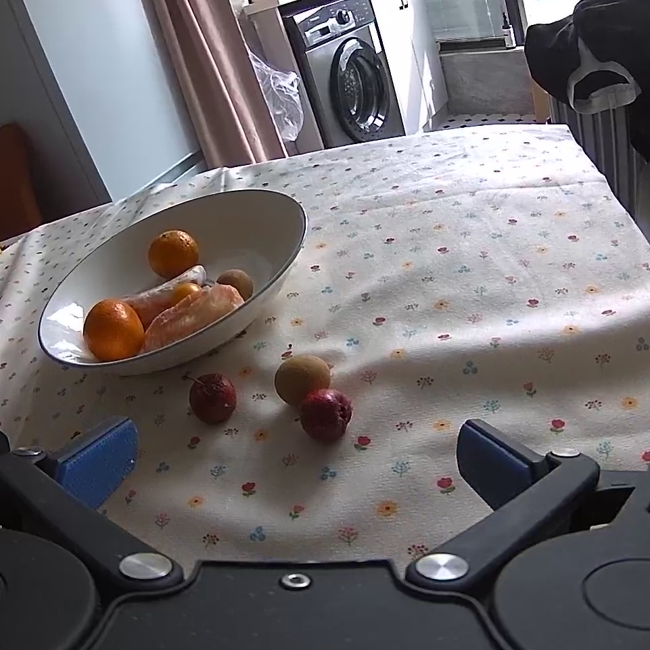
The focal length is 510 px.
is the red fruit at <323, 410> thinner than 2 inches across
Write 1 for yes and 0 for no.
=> 1
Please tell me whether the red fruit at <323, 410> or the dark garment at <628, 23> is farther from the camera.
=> The dark garment is further.
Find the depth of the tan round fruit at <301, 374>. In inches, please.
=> Its depth is about 9.5 inches.
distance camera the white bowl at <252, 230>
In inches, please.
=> 15.0 inches.
